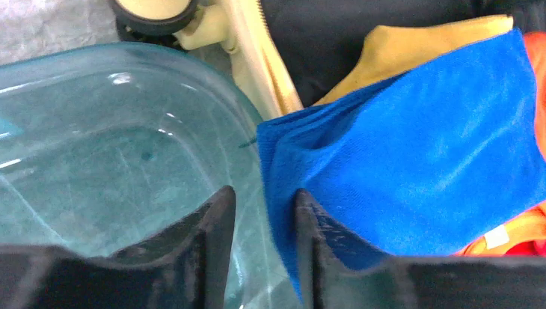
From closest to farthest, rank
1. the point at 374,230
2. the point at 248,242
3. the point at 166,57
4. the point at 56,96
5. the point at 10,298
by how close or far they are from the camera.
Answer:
the point at 10,298
the point at 374,230
the point at 56,96
the point at 166,57
the point at 248,242

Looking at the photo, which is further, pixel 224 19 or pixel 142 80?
pixel 142 80

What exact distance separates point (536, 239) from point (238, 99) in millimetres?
331

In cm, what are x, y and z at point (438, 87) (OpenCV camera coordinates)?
(12.1, -4.9, 23.4)

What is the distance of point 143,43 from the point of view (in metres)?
0.23

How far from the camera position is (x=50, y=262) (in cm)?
3.4

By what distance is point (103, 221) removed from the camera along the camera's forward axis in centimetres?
23.1

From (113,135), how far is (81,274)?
219 millimetres

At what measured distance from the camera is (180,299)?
0.06 meters

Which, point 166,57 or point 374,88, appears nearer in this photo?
point 374,88

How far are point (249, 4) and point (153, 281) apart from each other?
14.7cm

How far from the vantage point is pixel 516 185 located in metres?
0.28

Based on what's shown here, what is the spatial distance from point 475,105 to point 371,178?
0.12 metres

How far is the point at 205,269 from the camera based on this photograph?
0.08 metres

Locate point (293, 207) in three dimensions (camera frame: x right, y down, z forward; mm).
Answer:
(9, 22, 135)

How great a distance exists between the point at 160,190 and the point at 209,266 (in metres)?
0.17

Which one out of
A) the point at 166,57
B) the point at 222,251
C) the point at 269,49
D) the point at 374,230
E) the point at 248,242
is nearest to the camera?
the point at 222,251

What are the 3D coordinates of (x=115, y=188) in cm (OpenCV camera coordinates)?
(-11.4, 2.4, 23.4)

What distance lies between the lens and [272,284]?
28.4cm

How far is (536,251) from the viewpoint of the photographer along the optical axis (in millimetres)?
321

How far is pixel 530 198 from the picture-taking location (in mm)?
287

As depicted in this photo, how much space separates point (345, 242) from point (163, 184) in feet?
0.64

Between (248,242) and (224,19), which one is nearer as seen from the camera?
(224,19)
